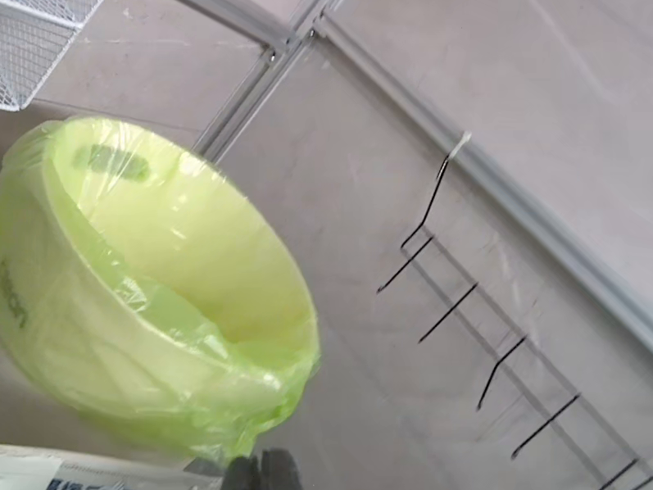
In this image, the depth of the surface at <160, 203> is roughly 54.1 centimetres.
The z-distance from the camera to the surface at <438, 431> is 75.9 centimetres.
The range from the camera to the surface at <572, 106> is 67.9 centimetres.
